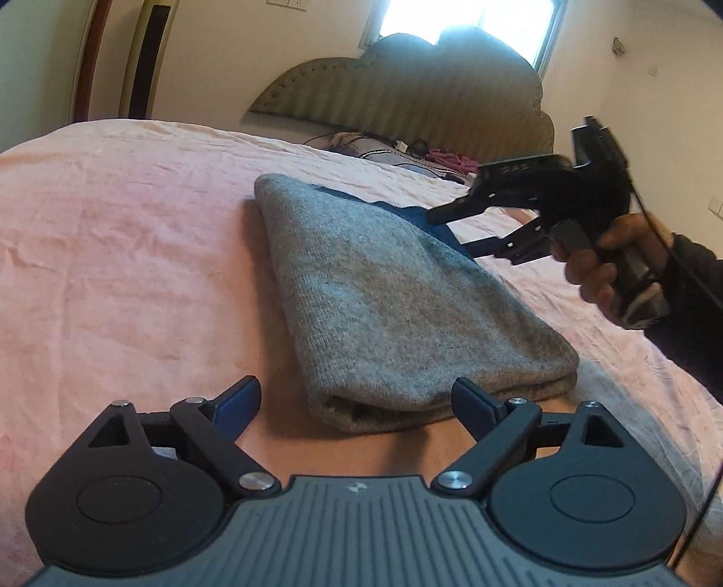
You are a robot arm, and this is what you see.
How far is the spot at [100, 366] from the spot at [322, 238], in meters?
That's roughly 0.145 m.

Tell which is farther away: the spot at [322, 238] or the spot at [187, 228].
The spot at [187, 228], it's more distant.

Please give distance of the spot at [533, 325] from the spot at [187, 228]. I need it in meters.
My estimate is 0.272 m.

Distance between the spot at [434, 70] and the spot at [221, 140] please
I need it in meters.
That's roughly 1.259 m.

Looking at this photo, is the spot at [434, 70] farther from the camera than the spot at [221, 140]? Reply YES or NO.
YES

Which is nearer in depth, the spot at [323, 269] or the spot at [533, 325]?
The spot at [323, 269].

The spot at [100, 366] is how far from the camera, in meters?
0.120 m or so.

